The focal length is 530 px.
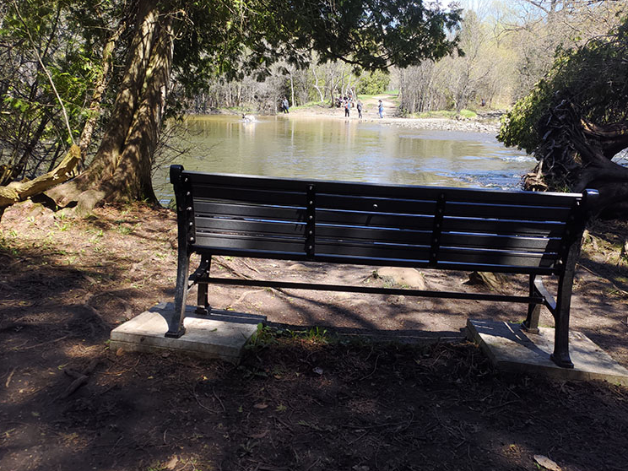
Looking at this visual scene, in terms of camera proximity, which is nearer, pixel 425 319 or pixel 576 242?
pixel 576 242

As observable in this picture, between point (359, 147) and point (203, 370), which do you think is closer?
point (203, 370)

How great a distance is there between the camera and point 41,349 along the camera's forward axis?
328 cm

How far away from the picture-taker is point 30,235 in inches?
223

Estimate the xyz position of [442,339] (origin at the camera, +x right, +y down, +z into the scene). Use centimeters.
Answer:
(91, 74, 369)

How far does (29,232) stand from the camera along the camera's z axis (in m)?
5.74

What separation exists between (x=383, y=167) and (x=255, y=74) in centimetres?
922

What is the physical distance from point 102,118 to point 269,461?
836 centimetres

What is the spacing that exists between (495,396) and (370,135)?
35.6 m

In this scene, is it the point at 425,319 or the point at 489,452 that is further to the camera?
the point at 425,319

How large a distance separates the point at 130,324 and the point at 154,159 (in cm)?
746

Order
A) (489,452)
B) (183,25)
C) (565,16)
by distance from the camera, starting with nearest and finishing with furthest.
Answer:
1. (489,452)
2. (183,25)
3. (565,16)

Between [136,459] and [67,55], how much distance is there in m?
8.02

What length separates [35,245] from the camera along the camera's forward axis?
5379 mm

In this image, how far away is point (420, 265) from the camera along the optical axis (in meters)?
3.20

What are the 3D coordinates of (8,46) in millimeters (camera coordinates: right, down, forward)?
(-4204, -2610, 7337)

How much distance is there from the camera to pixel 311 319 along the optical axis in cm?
444

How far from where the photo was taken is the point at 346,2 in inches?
302

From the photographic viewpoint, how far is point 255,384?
2946 mm

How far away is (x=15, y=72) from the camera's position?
8080 mm

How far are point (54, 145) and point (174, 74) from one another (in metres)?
2.73

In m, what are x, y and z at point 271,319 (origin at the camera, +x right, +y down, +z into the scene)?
(-0.35, 0.70, 4.35)

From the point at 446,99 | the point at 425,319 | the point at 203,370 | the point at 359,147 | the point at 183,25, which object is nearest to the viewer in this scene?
the point at 203,370
